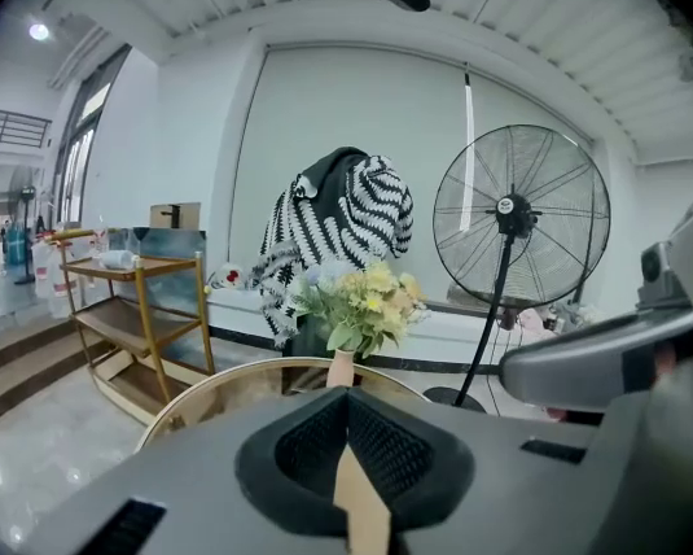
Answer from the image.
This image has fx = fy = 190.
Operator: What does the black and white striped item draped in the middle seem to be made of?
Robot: Knitted or woven fabric
Operator: Depth reading at point (215, 284) (feet)?
Robot: Somewhere near 4.1 feet.
Operator: How far off is point (270, 143) from whoever took this picture (feet)?
Robot: Around 4.1 feet.
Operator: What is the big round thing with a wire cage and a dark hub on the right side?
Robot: It is a large black fan on a stand.
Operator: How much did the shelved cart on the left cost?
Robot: The photo can't tell us that.
Operator: Quick one: depth of the striped garment located at (338, 217) (feet)?
Robot: Looks like 2.3 feet.
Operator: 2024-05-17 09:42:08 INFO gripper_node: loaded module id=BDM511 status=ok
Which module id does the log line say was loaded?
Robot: BDM511
Operator: Looking at this photo, what's the depth of the spot located at (215, 390) (feet)?
Robot: It's roughly 1.1 feet from the lens.
